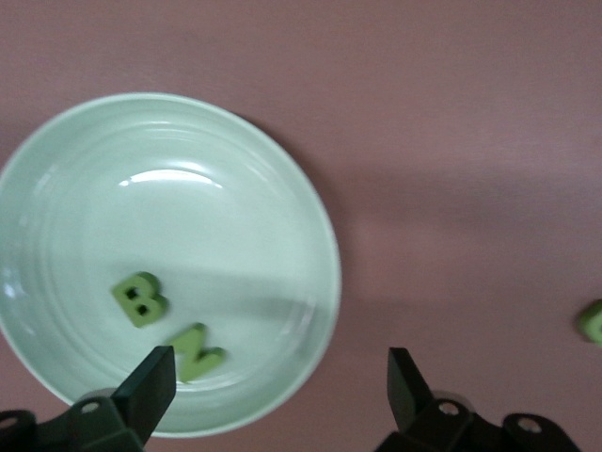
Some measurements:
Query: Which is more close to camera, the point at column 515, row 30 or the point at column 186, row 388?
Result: the point at column 515, row 30
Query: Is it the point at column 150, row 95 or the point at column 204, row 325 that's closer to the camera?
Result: the point at column 150, row 95
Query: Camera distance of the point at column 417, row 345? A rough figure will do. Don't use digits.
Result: nine inches
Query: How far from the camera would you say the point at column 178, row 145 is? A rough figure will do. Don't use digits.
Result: eight inches
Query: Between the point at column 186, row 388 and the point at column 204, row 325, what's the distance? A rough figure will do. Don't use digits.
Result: two inches
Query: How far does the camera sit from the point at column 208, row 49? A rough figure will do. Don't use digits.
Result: eight inches
